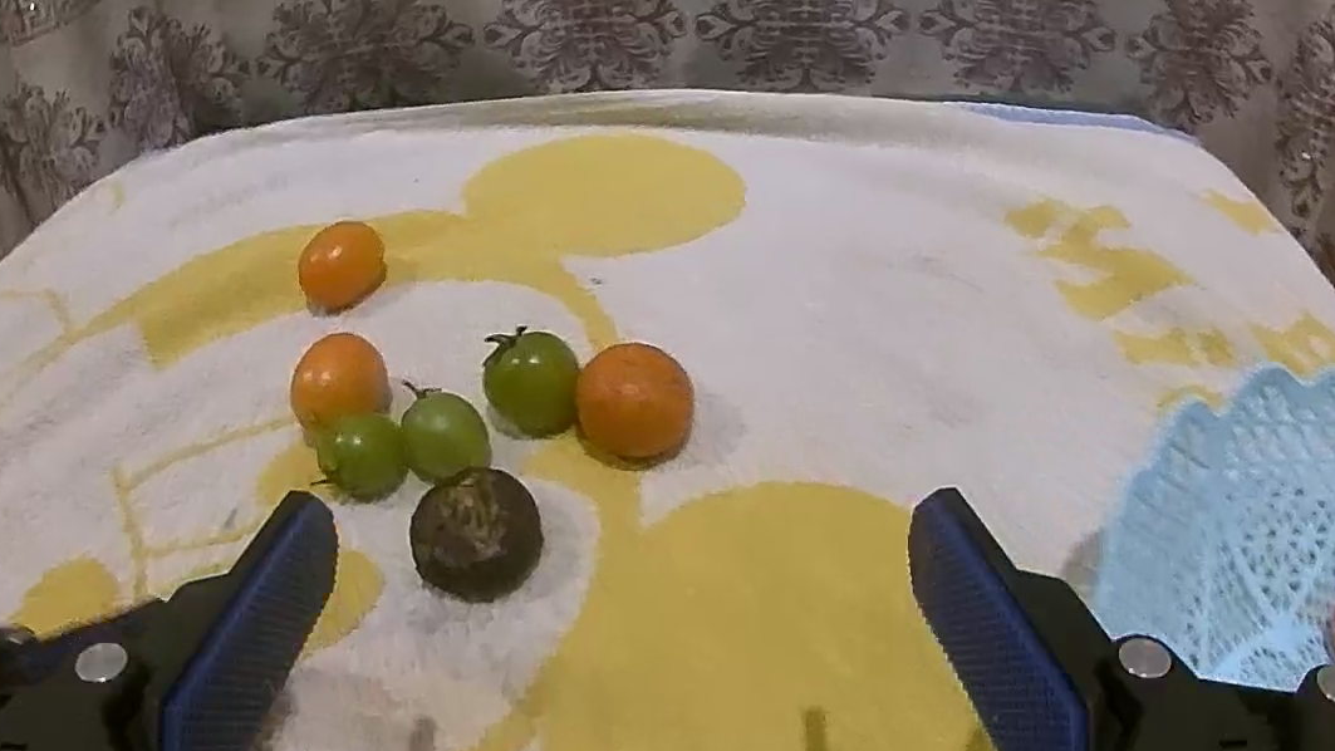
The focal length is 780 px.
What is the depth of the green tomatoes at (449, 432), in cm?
26.3
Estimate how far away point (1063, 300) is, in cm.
27.5
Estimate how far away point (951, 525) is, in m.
0.098
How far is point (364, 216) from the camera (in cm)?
39.8
